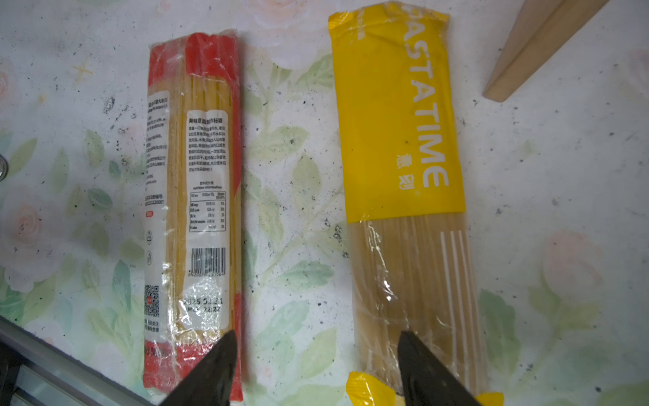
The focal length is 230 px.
[request] After mirroring the image left-to-right, which would appear higher, the shelf leg seen at (x=526, y=53) or the yellow pack seen at (x=396, y=122)?
A) the yellow pack
B) the shelf leg
[reply] B)
[request] If a cloth were dragged sideways across the view toward the left, which would be the final one it met, the red-ended pack seen at (x=196, y=210) or the yellow pack seen at (x=396, y=122)?
A) the red-ended pack
B) the yellow pack
[reply] A)
[request] If a bug swapped left and right in a detector, which object would it wrongly call the left one, the shelf leg seen at (x=526, y=53) or the red-ended pack seen at (x=196, y=210)?
A) the red-ended pack
B) the shelf leg
[reply] B)
[request] If this photo were rotated a quarter turn counterclockwise, would the shelf leg seen at (x=526, y=53) end up above or below the yellow pack seen at (x=396, y=122)?
A) below
B) above
[reply] B)
